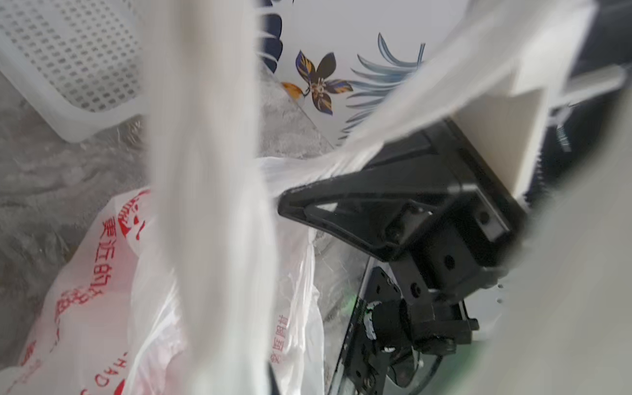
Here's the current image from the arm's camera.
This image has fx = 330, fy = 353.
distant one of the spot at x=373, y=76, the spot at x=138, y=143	the spot at x=373, y=76
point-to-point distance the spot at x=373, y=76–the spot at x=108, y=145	49.5cm
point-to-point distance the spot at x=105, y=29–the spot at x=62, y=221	26.0cm
